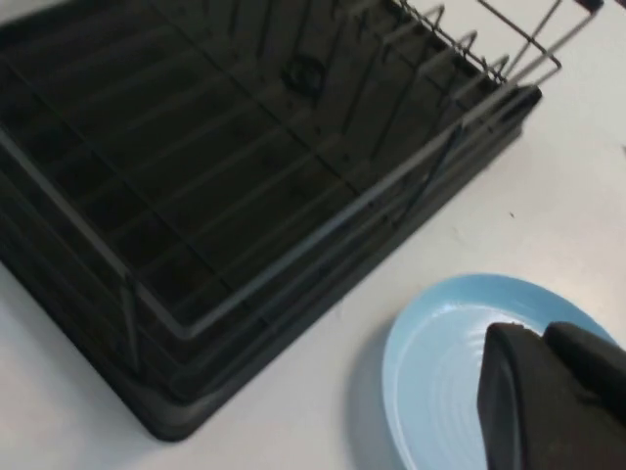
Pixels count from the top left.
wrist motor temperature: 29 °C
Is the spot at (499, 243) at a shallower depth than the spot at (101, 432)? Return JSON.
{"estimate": false}
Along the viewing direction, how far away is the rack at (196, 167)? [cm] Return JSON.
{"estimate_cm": 41}
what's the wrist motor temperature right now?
the wrist motor is at 29 °C.
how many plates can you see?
there's just one plate in view.
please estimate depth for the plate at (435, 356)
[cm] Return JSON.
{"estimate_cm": 37}
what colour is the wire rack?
black
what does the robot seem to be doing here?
it looks like it's handling a dish next to a drying rack, maybe to put it in or after taking it out.
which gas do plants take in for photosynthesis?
plants take in carbon dioxide for photosynthesis.
